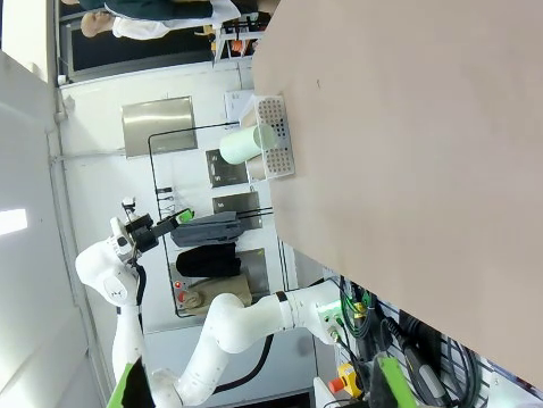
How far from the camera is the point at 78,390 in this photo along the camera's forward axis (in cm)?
344.9

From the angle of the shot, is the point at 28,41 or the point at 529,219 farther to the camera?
the point at 28,41

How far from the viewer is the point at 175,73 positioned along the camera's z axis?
4.187 m

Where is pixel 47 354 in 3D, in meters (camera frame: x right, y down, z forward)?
(-1.872, 1.221, 2.923)

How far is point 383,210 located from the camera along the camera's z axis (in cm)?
55.9

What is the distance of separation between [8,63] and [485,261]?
3.458 meters

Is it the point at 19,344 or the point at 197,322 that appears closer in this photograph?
the point at 19,344

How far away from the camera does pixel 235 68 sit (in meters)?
4.287

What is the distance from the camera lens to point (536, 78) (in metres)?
0.257

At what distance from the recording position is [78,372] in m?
3.549

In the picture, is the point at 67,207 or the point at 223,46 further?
the point at 67,207

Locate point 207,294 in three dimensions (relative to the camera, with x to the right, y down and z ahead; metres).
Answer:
(-0.655, 0.925, 4.112)

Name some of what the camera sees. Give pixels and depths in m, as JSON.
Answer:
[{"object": "basket", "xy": [275, 138], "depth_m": 0.969}]

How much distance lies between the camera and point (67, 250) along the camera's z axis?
377.9 centimetres

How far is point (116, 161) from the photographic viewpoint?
4081 mm

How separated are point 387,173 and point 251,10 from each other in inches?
88.83

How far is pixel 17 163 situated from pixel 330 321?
2900 mm

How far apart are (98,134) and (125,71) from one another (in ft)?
2.423
